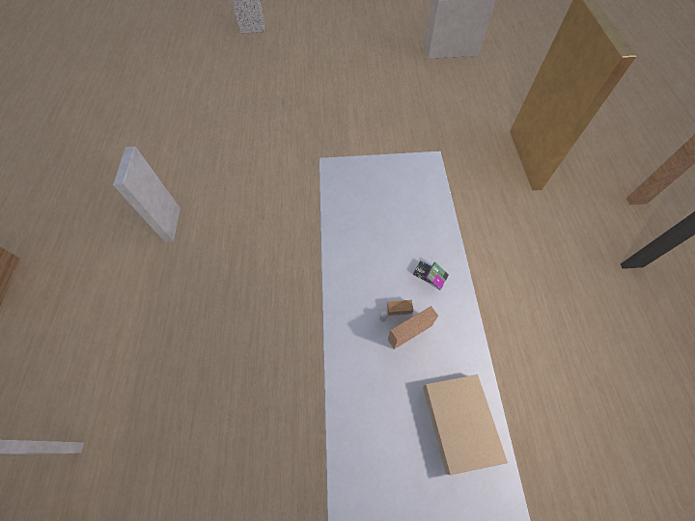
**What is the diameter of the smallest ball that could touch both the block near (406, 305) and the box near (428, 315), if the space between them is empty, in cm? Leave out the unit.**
3

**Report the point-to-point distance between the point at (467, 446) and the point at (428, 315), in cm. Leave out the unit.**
37

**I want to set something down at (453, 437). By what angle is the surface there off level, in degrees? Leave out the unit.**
0

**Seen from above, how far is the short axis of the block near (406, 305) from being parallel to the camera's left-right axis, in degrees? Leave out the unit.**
88

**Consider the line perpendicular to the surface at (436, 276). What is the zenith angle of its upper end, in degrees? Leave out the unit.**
34

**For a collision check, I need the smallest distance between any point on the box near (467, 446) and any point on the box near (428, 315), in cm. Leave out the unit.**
14

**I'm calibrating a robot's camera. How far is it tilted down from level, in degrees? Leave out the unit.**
62

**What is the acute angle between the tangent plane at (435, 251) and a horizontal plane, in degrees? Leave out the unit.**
0

